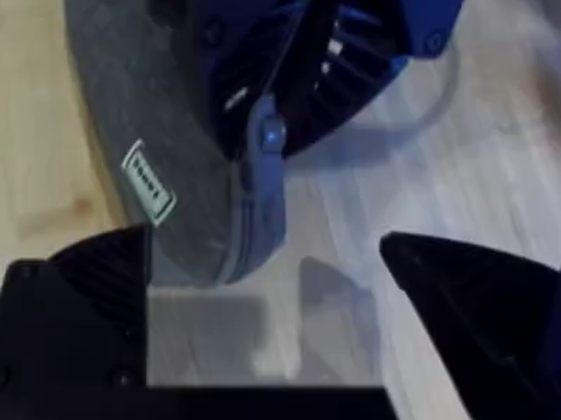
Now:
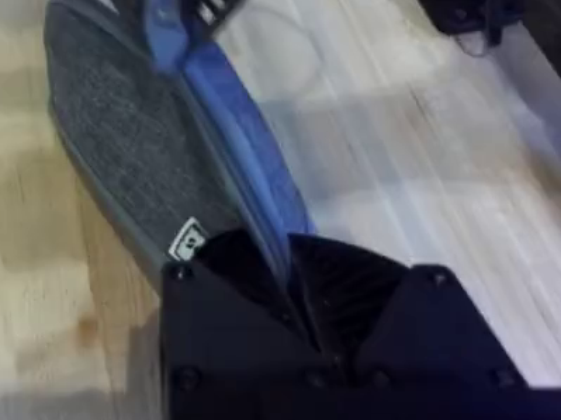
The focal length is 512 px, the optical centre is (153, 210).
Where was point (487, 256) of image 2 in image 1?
[474, 171]
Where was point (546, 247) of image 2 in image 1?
[534, 167]
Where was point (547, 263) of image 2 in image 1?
[532, 182]
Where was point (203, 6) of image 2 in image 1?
out of view
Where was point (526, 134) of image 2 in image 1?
[541, 53]
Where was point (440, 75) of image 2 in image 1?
out of view
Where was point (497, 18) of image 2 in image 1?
out of view
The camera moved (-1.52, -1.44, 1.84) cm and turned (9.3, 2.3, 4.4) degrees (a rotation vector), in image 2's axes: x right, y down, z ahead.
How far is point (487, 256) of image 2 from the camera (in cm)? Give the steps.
Match in image 1: (474, 171)
Lens distortion: small
Corrected for the turn = (474, 171) rotated by (-9.3, -2.3, -4.4) degrees = (445, 231)
Shift in x = 445 − 487 = -42 px
Pixels from centre = 445 − 153 = 292 px
Depth = (focal length × move right − pixels from centre × move ahead) / shift = (512 × (-1.52) − 292 × 1.84) / (-42) = (-778.24 − 537.28) / (-42) = -1315.52 / (-42) = 31.3 cm
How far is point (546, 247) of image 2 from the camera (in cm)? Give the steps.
Match in image 1: (534, 167)
Lens distortion: small
Corrected for the turn = (534, 167) rotated by (-9.3, -2.3, -4.4) degrees = (500, 223)
Shift in x = 500 − 546 = -46 px
Pixels from centre = 500 − 153 = 347 px
Depth = (focal length × move right − pixels from centre × move ahead) / shift = (512 × (-1.52) − 347 × 1.84) / (-46) = (-778.24 − 638.48) / (-46) = -1416.72 / (-46) = 30.8 cm
